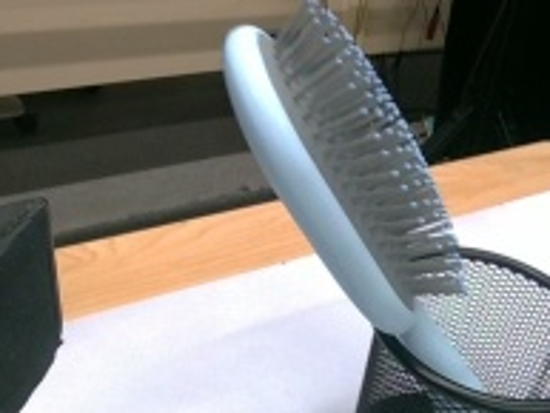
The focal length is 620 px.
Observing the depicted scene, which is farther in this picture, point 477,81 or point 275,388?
point 477,81

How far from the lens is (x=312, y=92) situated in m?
0.17

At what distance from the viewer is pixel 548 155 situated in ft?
2.03

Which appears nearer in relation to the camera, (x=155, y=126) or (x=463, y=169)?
(x=463, y=169)

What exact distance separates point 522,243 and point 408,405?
26.6 centimetres

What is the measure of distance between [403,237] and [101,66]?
50.90 inches

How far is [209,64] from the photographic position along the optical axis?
58.55 inches

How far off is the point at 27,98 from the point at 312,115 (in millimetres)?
1997

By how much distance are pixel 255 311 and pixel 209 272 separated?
2.64 inches

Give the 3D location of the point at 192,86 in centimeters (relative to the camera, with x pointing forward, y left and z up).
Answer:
(217.1, 29.2, 42.5)

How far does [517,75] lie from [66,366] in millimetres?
1367

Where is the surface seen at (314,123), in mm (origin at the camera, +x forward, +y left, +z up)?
(173, -11, 23)

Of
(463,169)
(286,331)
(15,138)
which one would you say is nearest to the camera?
(286,331)

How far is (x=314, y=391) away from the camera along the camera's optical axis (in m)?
0.32

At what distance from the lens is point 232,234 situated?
1.522 feet

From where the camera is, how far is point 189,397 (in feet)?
1.03

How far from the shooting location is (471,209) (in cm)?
51.4

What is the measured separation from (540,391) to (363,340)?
0.11 metres

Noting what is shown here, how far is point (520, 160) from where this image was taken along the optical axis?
601 mm

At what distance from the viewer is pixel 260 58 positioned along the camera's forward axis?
0.17 m

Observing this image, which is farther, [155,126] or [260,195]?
[155,126]

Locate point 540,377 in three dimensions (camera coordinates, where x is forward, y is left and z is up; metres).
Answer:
(0.269, -0.115, -0.074)

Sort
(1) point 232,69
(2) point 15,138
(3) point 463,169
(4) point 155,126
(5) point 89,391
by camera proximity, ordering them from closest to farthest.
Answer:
1. (1) point 232,69
2. (5) point 89,391
3. (3) point 463,169
4. (2) point 15,138
5. (4) point 155,126
